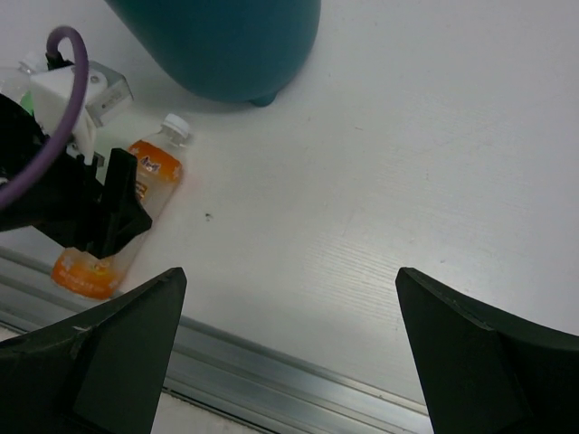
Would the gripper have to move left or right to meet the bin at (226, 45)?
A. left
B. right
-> A.
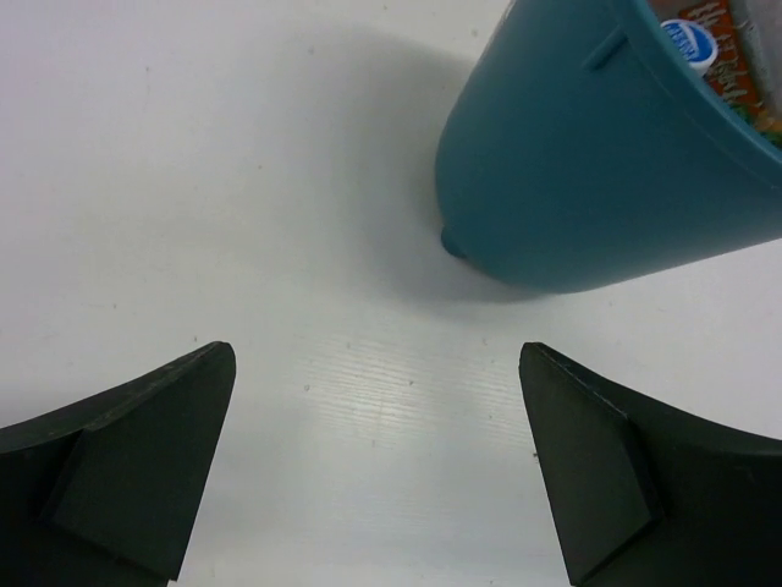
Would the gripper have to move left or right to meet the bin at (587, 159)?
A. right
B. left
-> A.
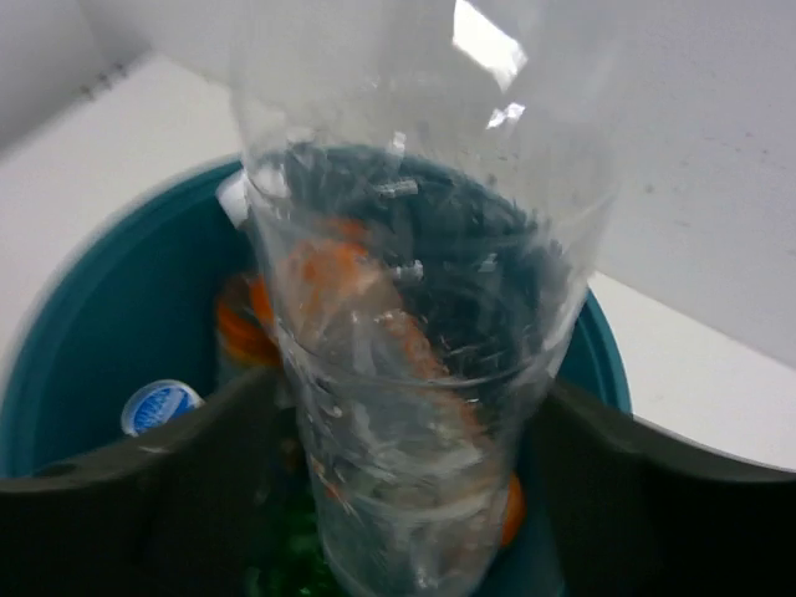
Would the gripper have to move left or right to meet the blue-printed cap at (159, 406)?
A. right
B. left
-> B.
